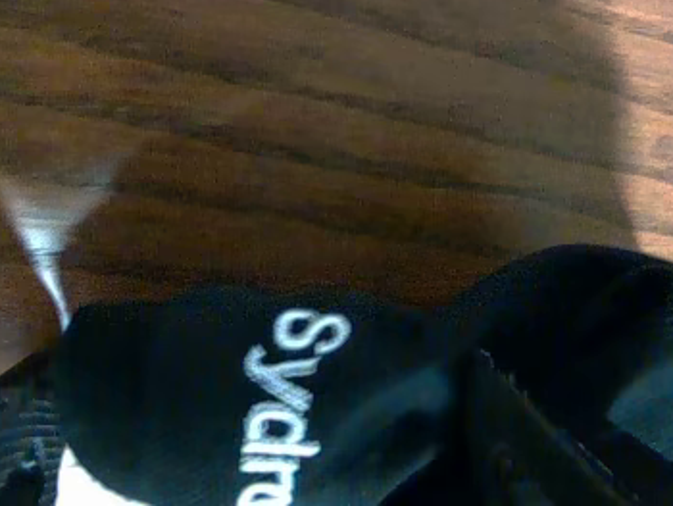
(1) From the wrist camera view, how far is the white logo @ (312, 331) from the fingertips in cm? Number only.
Solution: 2
(2) What about the garment @ (287, 406), within 3 cm of the jaw tips? Yes or no?
Solution: Yes.
